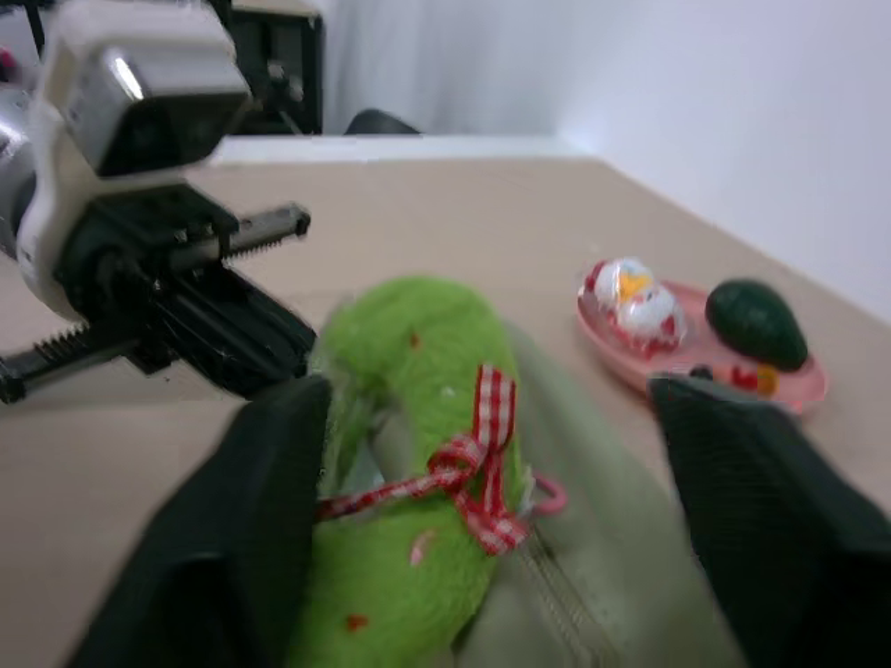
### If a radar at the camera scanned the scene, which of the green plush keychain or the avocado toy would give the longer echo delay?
the avocado toy

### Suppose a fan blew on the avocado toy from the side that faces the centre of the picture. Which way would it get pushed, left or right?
right

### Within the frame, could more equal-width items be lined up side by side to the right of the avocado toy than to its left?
no

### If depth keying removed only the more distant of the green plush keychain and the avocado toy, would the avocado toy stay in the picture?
no

